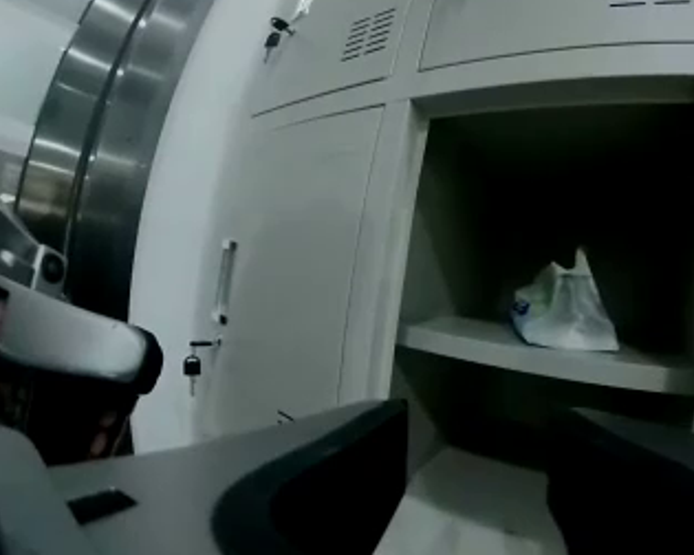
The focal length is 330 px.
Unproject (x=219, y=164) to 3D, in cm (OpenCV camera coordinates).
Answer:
(-20.6, -16.9, 53.0)

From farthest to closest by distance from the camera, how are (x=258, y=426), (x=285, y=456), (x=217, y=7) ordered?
(x=217, y=7) → (x=258, y=426) → (x=285, y=456)

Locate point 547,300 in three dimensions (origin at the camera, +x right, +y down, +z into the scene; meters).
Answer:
(0.189, 0.026, 0.282)

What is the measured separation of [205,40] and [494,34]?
45.2 centimetres

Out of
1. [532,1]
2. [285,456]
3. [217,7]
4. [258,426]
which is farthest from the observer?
[217,7]

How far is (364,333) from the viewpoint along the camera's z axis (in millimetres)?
292

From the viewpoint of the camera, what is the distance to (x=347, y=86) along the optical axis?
342 millimetres

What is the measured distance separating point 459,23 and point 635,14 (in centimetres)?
16.0

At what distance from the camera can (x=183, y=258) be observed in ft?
1.706

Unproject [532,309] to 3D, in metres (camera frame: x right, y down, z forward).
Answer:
(0.196, 0.039, 0.323)

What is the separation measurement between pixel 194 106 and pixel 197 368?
0.364m

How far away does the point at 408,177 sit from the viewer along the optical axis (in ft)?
0.942

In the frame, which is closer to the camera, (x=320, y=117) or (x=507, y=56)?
(x=507, y=56)

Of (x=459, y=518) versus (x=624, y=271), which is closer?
(x=459, y=518)

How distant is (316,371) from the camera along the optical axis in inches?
13.02

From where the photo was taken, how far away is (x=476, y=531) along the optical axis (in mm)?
293

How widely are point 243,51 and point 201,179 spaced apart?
0.222 meters

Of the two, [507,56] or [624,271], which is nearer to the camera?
[507,56]

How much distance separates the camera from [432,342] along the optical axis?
303 millimetres

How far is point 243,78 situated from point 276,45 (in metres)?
0.107

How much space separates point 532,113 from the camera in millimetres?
250

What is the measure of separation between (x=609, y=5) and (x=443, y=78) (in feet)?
0.506

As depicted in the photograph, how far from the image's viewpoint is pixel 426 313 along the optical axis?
0.391 metres
